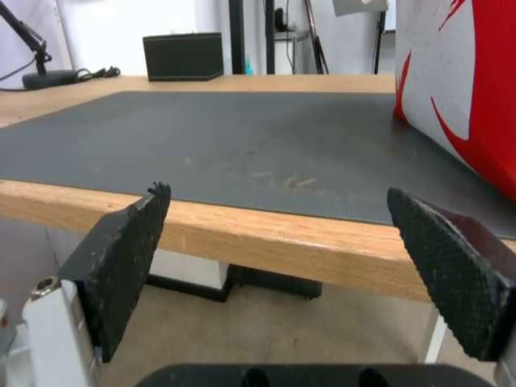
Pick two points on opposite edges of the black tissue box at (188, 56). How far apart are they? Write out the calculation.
Physical size ≈ 22.7 cm
Edges: (145, 59), (222, 55)
Apparent size = sqrt((222 - 145)^2 + (59 - 55)^2) = 77 px
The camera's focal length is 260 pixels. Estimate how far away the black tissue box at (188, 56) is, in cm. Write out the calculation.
Depth = focal length * physical size / apparent size = 260 * 22.7 / 77 = 76.6 cm
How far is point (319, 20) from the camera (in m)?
2.714
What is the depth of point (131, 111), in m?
0.495
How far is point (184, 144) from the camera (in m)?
0.336
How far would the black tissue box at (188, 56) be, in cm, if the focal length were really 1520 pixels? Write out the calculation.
Depth = focal length * physical size / apparent size = 1520 * 22.7 / 77 = 448.1 cm
